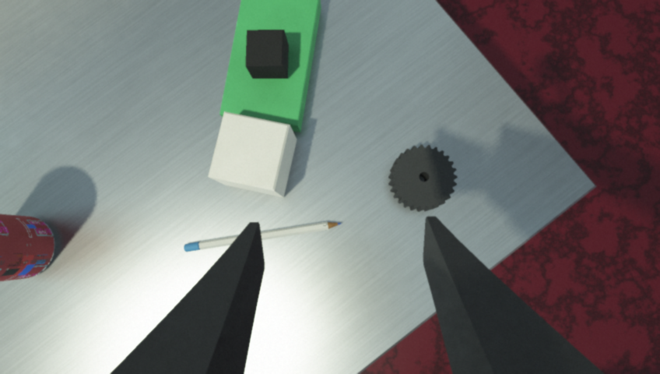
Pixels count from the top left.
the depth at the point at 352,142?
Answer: 386 mm.
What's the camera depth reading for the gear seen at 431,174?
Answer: 357 mm.
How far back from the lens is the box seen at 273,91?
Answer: 369 mm.
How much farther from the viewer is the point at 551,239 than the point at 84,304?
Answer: 642 mm.
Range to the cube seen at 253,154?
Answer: 335 mm.
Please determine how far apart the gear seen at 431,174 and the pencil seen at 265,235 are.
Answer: 146 mm.
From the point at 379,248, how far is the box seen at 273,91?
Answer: 159 mm.
